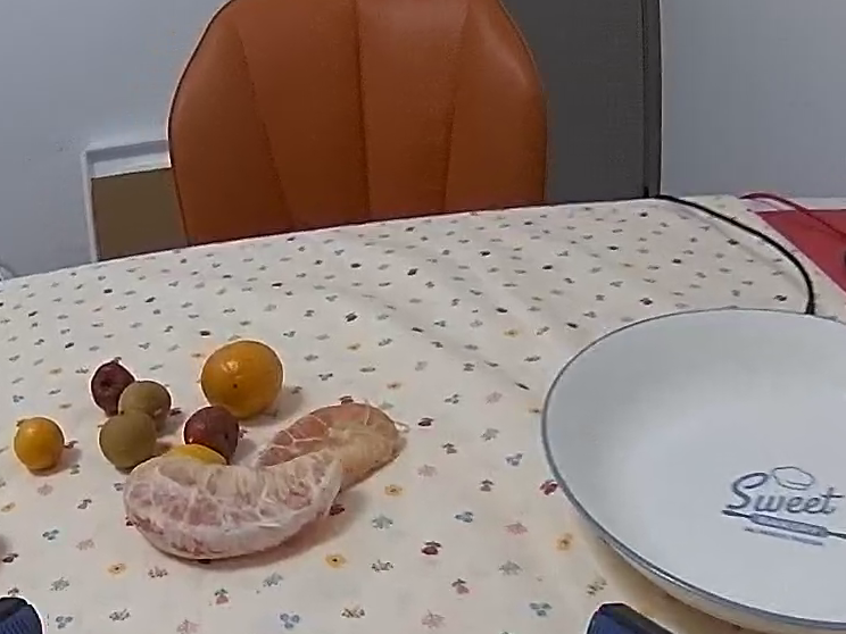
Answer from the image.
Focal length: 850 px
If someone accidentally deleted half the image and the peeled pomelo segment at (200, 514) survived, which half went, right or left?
right
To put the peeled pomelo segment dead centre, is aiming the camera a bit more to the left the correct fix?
yes
